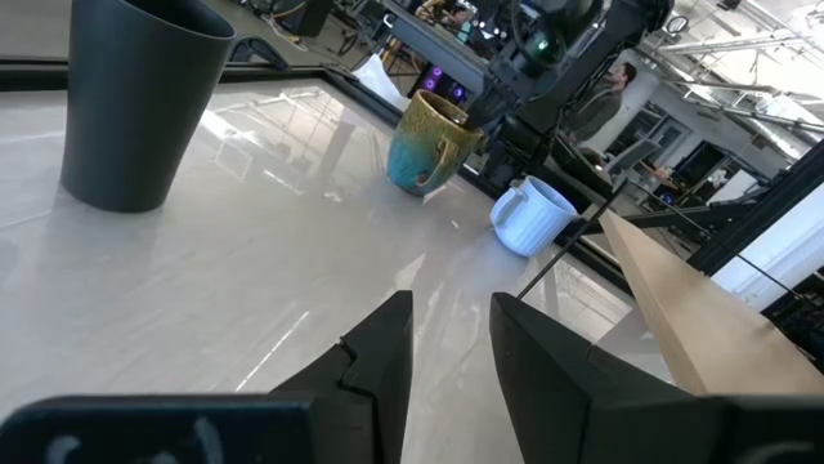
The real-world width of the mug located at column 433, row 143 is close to 3.6 inches.
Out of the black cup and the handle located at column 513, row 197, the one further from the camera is the handle.
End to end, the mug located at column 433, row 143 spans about 5.2 inches.
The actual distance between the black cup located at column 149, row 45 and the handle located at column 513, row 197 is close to 17.7 inches.
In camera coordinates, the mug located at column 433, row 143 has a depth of 19.9 inches.
